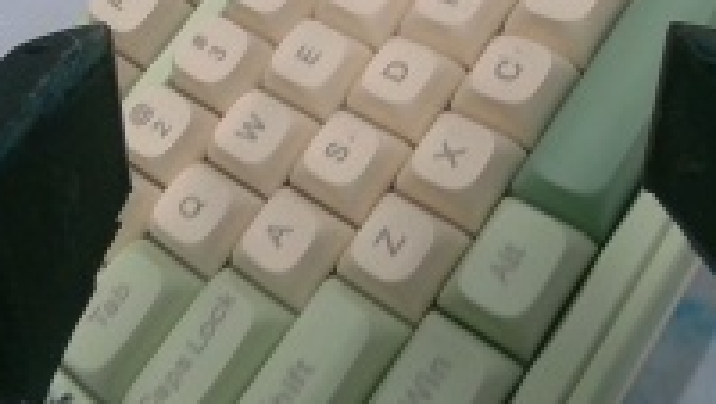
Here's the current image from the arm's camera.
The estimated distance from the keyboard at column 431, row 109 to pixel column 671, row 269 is 5.0 cm.
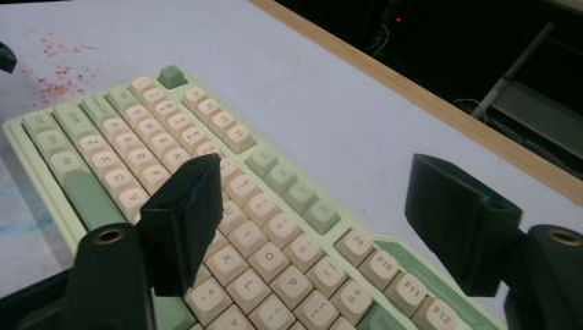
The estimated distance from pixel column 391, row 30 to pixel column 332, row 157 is 169.9 cm.
